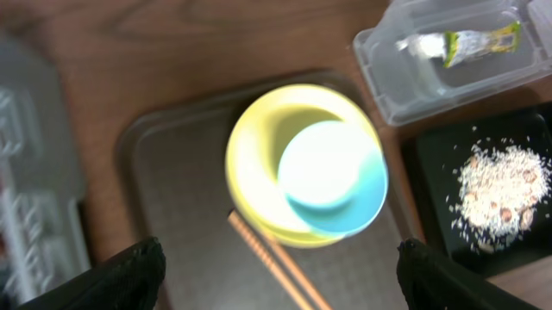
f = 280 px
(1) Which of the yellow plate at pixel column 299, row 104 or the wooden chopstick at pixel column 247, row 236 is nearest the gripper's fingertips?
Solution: the wooden chopstick
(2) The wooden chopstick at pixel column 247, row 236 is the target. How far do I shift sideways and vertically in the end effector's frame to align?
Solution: 0.033 m left, 0.146 m down
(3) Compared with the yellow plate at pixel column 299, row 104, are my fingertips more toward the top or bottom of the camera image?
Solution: bottom
